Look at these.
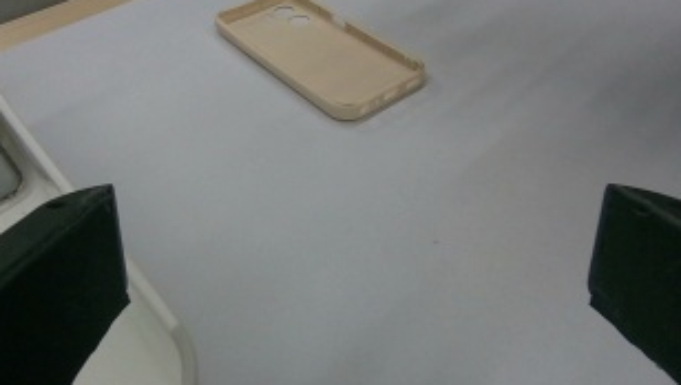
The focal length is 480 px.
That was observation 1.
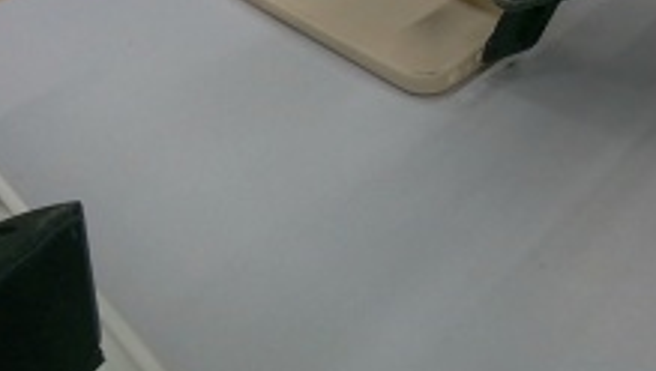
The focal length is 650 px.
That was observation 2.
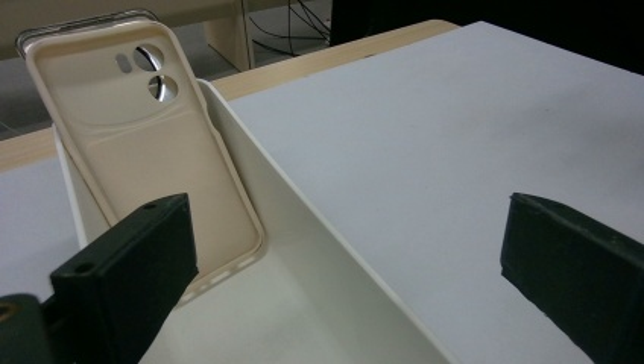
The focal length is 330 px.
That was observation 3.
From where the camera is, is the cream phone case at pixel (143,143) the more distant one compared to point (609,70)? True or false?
False.
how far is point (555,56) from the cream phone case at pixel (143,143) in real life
0.590 meters.
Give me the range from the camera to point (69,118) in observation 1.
0.304 meters.
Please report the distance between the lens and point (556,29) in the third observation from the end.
0.384 meters.
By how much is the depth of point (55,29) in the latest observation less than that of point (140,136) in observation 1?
0.103 meters.
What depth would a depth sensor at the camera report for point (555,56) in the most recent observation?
0.510 meters.
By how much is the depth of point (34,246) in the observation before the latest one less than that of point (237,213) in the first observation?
0.174 meters.
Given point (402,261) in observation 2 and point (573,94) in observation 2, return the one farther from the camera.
Point (573,94) in observation 2.
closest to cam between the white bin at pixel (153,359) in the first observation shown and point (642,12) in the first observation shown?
The white bin at pixel (153,359) in the first observation shown.
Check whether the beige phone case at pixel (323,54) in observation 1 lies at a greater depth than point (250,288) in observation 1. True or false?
True.
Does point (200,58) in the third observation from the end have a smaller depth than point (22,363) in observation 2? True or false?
False.
